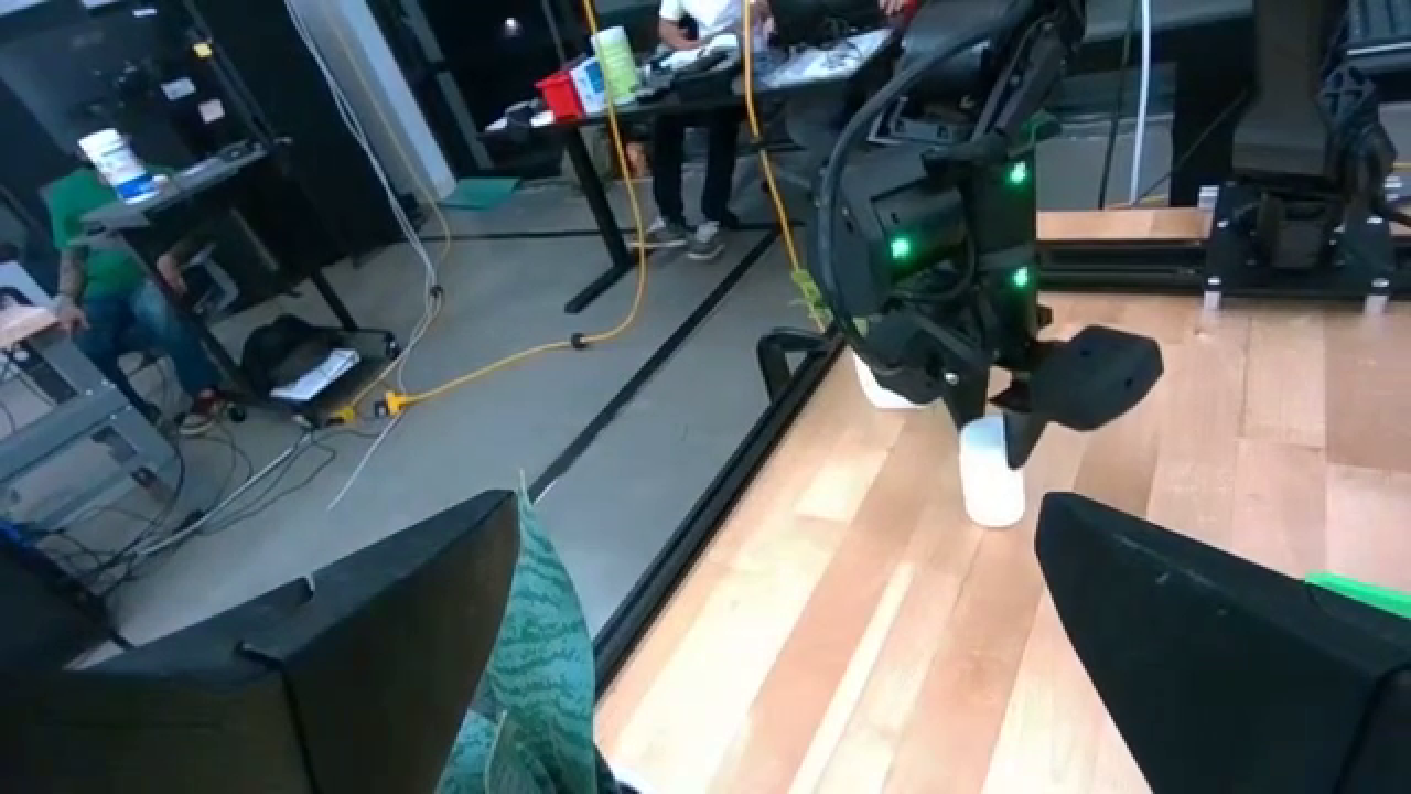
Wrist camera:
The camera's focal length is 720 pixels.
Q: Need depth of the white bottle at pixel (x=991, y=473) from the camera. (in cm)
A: 49.7 cm
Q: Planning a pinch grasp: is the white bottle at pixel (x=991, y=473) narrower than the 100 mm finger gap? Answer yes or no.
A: Yes
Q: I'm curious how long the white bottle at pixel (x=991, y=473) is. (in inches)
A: 3.2 in
